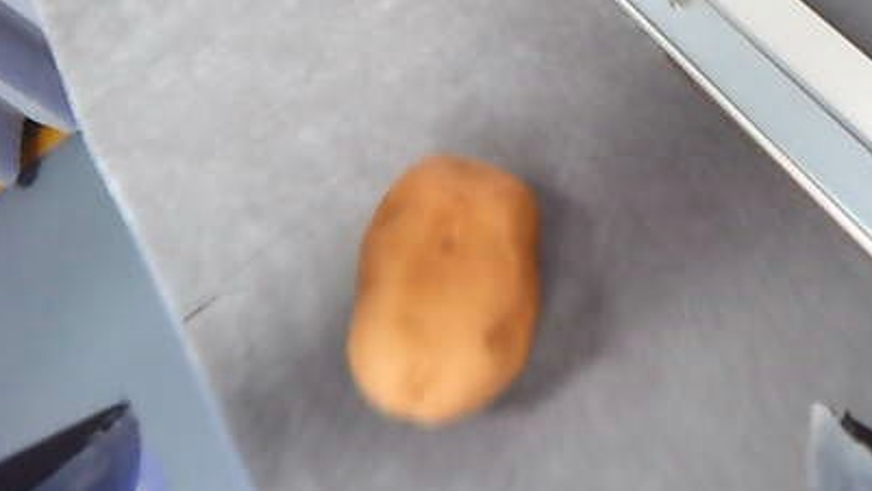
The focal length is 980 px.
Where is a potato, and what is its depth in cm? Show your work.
Pixel: (444, 318)
Edge pixels: (429, 425), (466, 160)
Span in pixels = sqrt((466 - 429)^2 + (425 - 160)^2) = 268 px
Physical span ≈ 8.8 cm
Depth = focal length * physical span / span in pixels = 980 * 8.8 / 268 = 32.2 cm
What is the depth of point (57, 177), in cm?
158.6
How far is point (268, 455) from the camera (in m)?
0.369
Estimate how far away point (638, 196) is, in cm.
34.8
